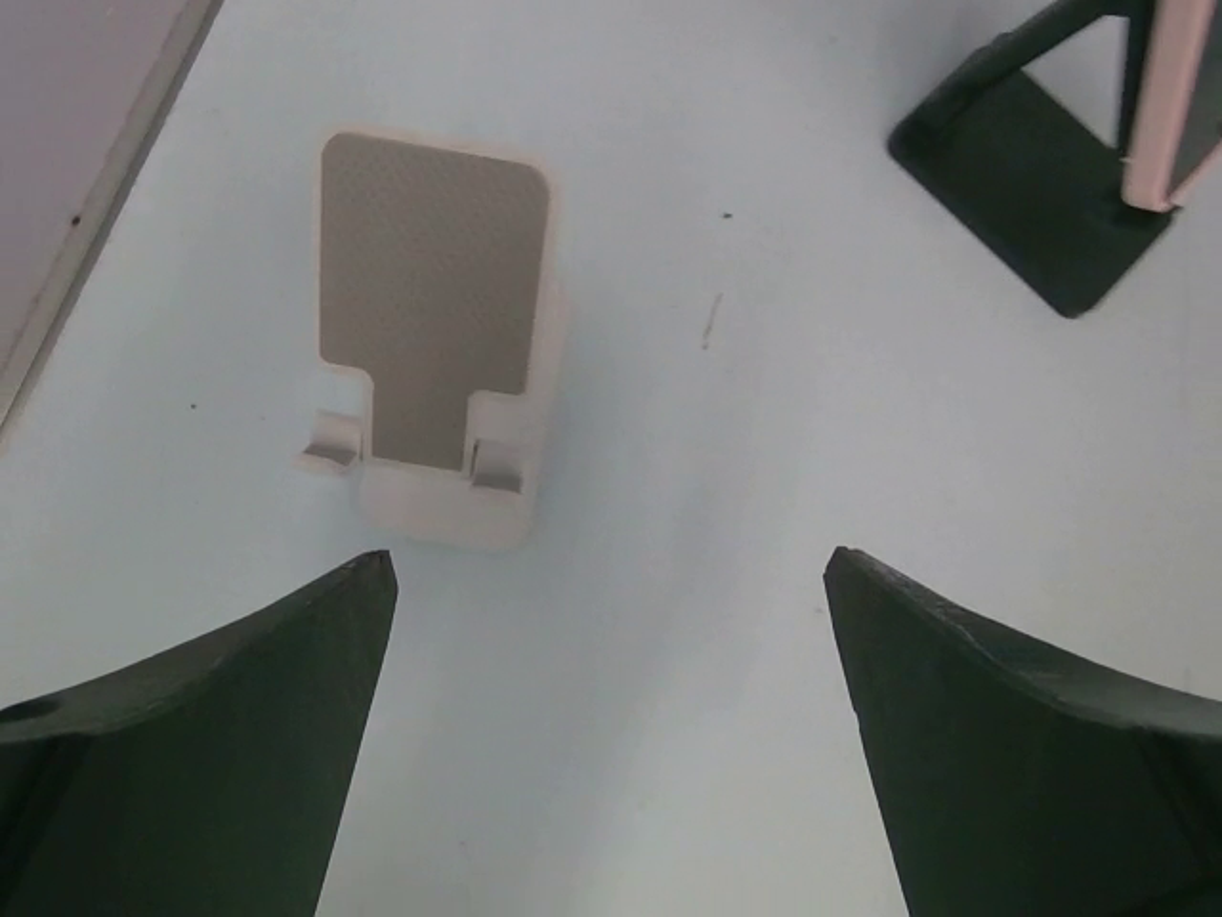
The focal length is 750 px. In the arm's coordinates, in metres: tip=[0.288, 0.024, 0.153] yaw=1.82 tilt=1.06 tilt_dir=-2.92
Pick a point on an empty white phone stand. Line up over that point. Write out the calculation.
Empty white phone stand: at (436, 344)
Spot straight below the gripper: (594, 575)
Error right in the picture ≈ -0.046 m
Error up in the picture ≈ 0.061 m
Picture right, in the arm's axes = (cos(yaw), sin(yaw)) = (cos(1.82), sin(1.82)) = (-0.247, 0.969)
Picture up, in the arm's axes = (-sin(yaw), cos(yaw)) = (-0.969, -0.247)
Move = error right × picture right + error up × picture up = -0.046 × (-0.247, 0.969) + 0.061 × (-0.969, -0.247) = (-0.048, -0.060) m
Target = tip + move = (0.288, 0.024) + (-0.048, -0.060) = (0.240, -0.036) m
Distance to move = √((-0.048)² + (-0.060)²) = 0.077 m
Lined up already (within 0.02 m)? 0.077 ≥ 0.02, so no
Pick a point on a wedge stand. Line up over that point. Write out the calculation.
Wedge stand: at (1041, 191)
Spot straight below the gripper: (594, 575)
Error right in the picture ≈ 0.192 m
Error up in the picture ≈ 0.163 m
Picture right, in the arm's axes = (cos(yaw), sin(yaw)) = (cos(1.82), sin(1.82)) = (-0.247, 0.969)
Picture up, in the arm's axes = (-sin(yaw), cos(yaw)) = (-0.969, -0.247)
Move = error right × picture right + error up × picture up = 0.192 × (-0.247, 0.969) + 0.163 × (-0.969, -0.247) = (-0.205, 0.146) m
Target = tip + move = (0.288, 0.024) + (-0.205, 0.146) = (0.083, 0.170) m
Distance to move = √((-0.205)² + 0.146²) = 0.252 m
Lined up already (within 0.02 m)? 0.252 ≥ 0.02, so no
